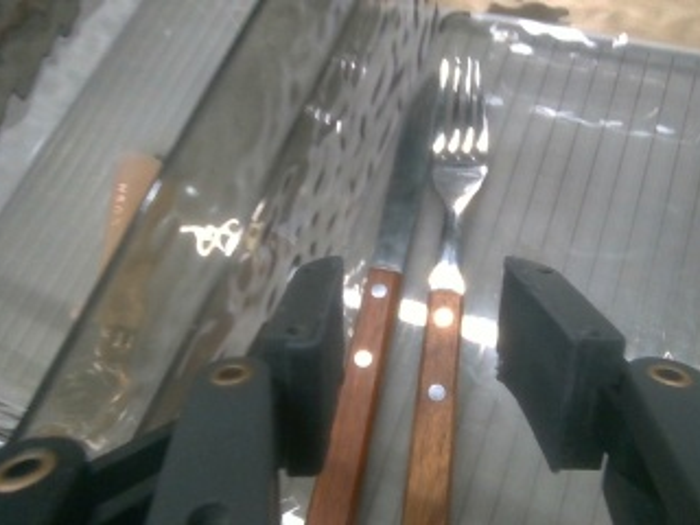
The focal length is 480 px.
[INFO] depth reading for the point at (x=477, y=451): 17 cm.
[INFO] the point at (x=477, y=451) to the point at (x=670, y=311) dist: 9 cm.
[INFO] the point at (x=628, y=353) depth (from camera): 17 cm.
